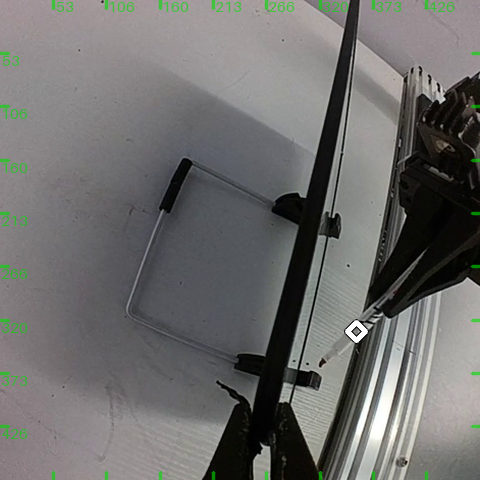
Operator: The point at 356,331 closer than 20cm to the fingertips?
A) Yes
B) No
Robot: A
